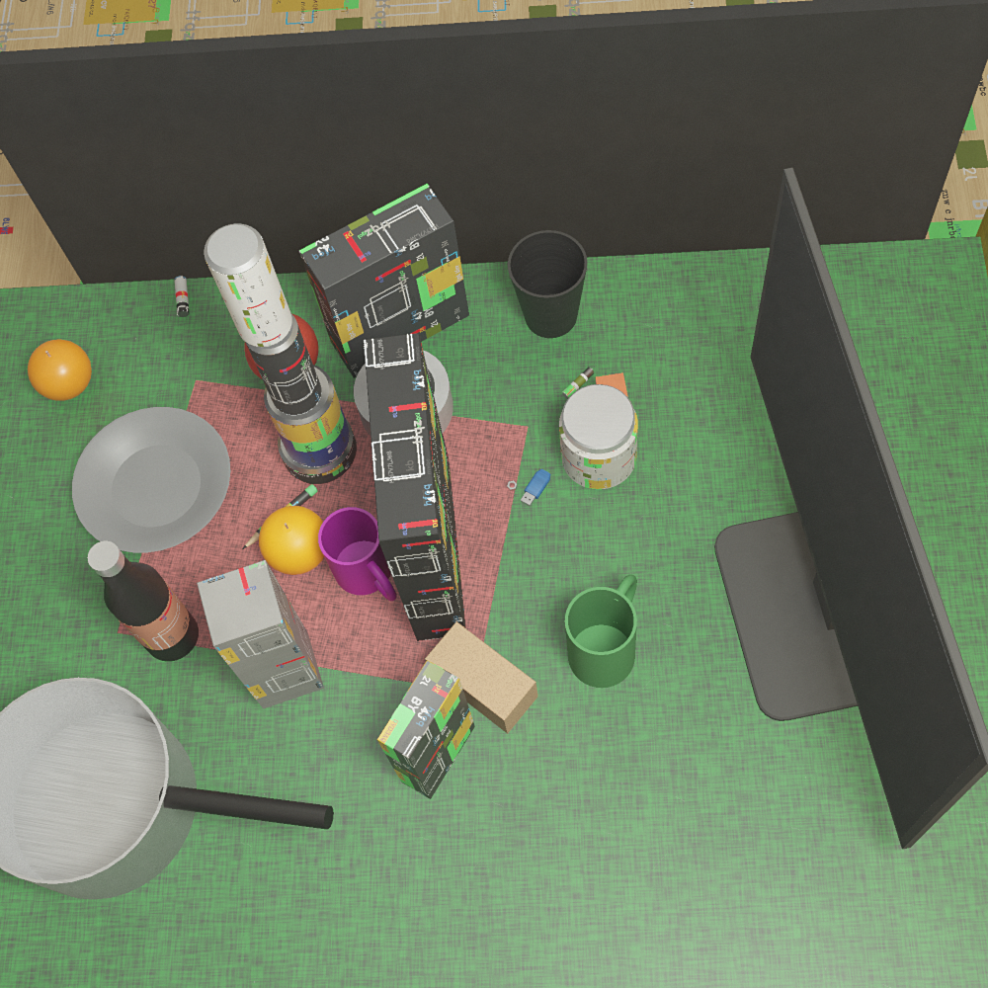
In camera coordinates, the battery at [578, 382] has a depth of 1.64 m.
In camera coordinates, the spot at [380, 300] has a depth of 1.57 m.
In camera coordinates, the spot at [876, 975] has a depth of 1.37 m.
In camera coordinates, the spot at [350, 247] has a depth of 1.52 m.
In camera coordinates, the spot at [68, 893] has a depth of 1.42 m.
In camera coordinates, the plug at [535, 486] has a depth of 1.59 m.
